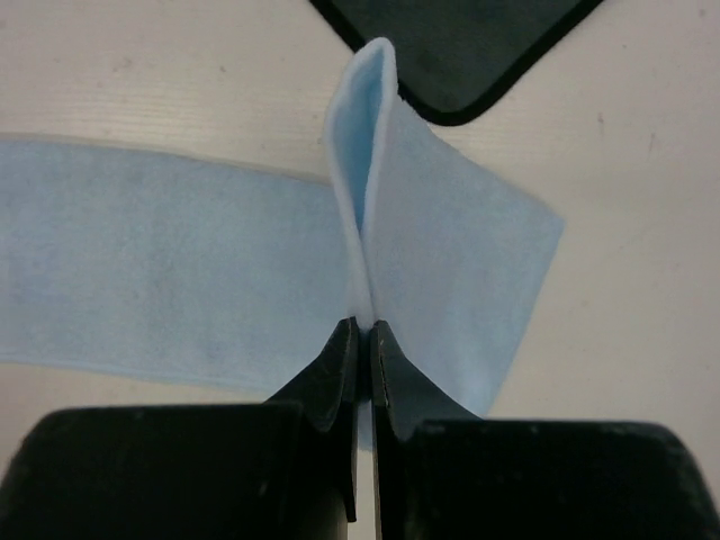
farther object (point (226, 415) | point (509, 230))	point (509, 230)
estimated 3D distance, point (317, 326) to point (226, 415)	30 centimetres
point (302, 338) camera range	33 centimetres
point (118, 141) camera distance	29 centimetres
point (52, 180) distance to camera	29 centimetres
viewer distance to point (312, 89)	29 centimetres
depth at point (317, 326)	33 centimetres
